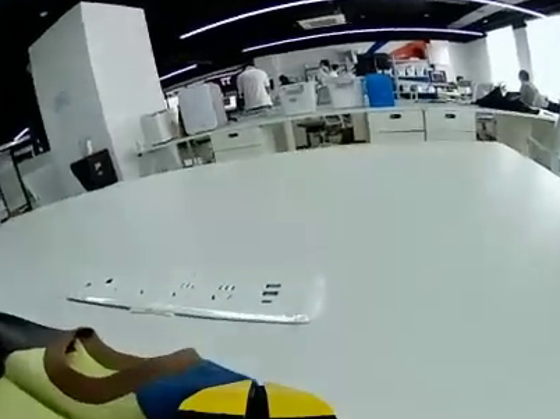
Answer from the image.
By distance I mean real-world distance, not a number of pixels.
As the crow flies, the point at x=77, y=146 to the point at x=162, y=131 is 0.97 m.
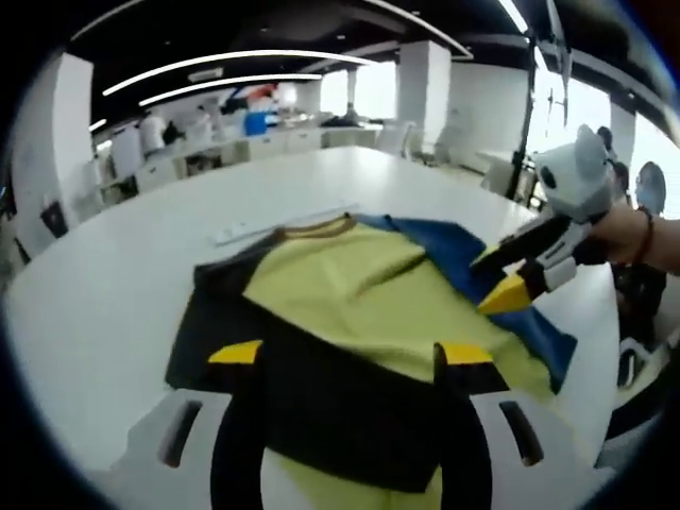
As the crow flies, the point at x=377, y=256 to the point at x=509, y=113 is 4.62 m.
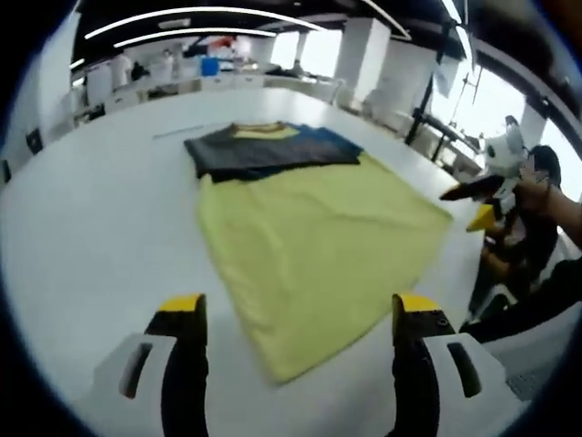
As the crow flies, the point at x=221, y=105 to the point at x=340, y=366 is 0.70 m.
